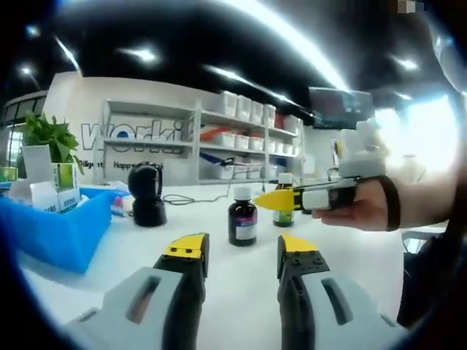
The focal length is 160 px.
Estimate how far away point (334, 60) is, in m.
2.14
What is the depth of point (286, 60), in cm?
251.0
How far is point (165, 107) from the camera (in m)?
2.04
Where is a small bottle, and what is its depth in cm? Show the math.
Location: (242, 211)
Edge pixels: (228, 216), (257, 216)
Size in pixels = 257 - 228 = 29 px
Actual size ~ 4.5 cm
Depth = focal length * actual size / size in pixels = 160 * 4.5 / 29 = 24.8 cm
